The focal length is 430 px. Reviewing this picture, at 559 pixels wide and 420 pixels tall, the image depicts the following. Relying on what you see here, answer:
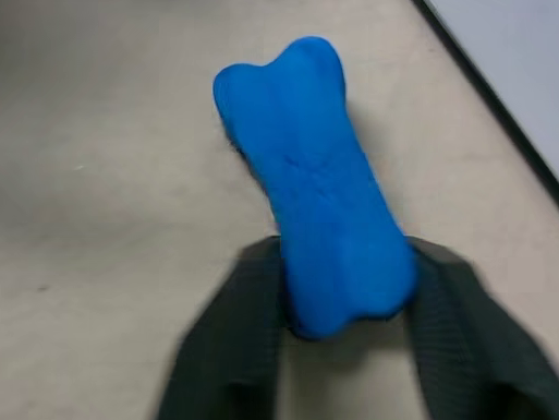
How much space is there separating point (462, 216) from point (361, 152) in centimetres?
4.1

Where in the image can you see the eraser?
(315, 189)

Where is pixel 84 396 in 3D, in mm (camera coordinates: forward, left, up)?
(92, 41, -39)

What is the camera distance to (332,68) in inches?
4.31

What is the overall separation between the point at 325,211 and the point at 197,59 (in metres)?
0.068

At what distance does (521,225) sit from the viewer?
0.123 m

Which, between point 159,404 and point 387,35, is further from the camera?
point 387,35

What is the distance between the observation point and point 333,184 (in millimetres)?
97

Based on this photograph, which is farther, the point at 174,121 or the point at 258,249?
the point at 174,121

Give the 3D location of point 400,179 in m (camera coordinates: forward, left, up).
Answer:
(0.126, -0.036, 0.009)

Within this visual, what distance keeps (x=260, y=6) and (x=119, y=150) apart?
0.070 meters

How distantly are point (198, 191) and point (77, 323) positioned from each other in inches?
1.65

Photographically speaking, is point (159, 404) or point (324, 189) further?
point (324, 189)

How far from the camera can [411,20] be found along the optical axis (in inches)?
5.91

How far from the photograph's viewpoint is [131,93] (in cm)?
12.3

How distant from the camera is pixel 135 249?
10.6 cm

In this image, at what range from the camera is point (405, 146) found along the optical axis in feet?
0.429

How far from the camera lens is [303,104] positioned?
0.344 ft
